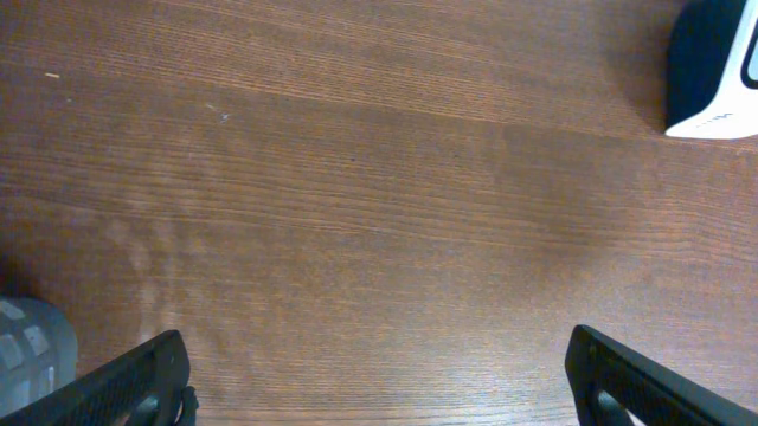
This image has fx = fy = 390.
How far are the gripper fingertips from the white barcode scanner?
349 millimetres
